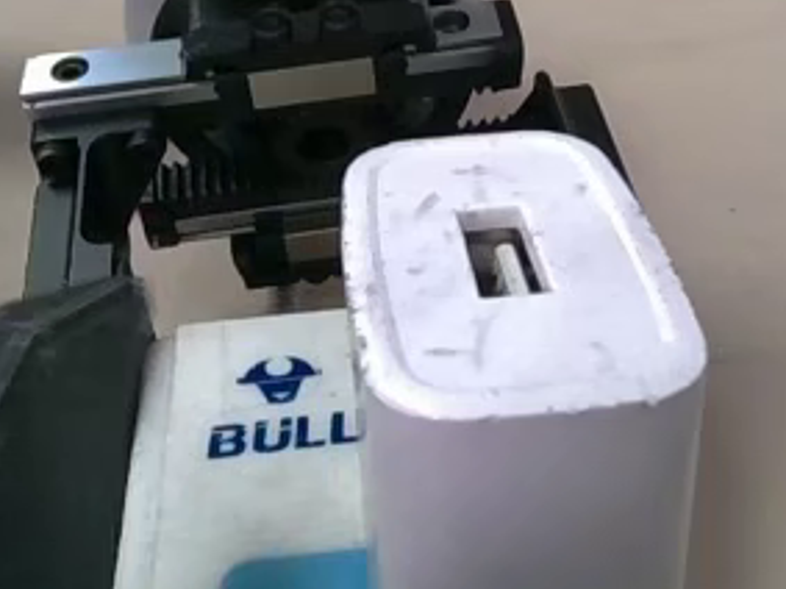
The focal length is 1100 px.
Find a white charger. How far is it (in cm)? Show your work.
Position in the image: (517, 429)
Endpoints: (364, 497), (696, 469)
Apparent span = √((696 - 364)² + (497 - 469)²) = 333 px
Actual span ≈ 2.4 cm
Depth = focal length · actual span / apparent span = 1100 · 2.4 / 333 = 7.9 cm
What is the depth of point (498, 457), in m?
0.08
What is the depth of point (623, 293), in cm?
8.6
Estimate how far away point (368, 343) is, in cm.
8.2
